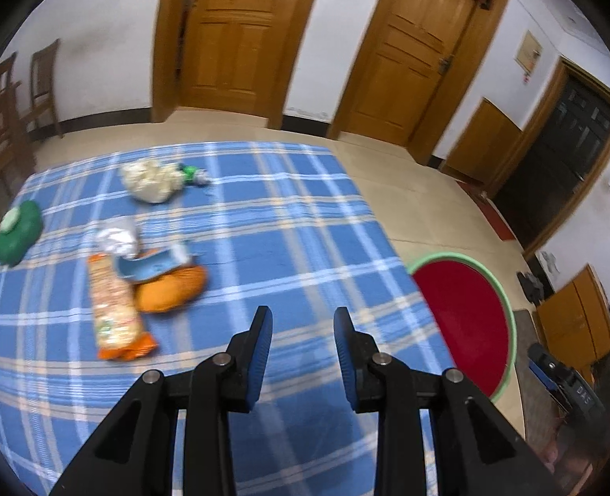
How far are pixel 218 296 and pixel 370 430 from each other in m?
0.162

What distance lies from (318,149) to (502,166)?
8.447 feet

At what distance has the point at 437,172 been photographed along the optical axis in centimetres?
194.1

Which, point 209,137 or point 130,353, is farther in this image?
point 209,137

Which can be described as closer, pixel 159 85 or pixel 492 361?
pixel 492 361

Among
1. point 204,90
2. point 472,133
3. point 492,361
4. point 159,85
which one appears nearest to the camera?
point 492,361

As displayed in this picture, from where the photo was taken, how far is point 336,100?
1.450 m

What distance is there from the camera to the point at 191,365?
145 millimetres

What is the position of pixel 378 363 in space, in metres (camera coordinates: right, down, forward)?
(0.024, 0.038, 0.071)

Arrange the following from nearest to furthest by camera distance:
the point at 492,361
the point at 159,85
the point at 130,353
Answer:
the point at 130,353
the point at 492,361
the point at 159,85

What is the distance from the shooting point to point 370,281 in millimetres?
231

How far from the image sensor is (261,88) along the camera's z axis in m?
1.504

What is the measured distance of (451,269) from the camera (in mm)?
341

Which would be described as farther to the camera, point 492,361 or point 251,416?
point 492,361

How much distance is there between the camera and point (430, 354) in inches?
7.55

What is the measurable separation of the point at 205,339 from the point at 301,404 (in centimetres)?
8.5

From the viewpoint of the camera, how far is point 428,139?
1.781 metres

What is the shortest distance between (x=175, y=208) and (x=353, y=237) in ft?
0.646

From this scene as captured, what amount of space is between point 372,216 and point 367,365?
24.6 cm

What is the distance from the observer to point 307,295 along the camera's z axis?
8.09 inches

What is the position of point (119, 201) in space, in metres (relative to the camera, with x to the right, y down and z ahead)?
(-0.214, -0.055, 0.215)

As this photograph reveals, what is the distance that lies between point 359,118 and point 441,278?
183.5cm

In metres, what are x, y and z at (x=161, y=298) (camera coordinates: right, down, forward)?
(-0.099, 0.035, 0.145)
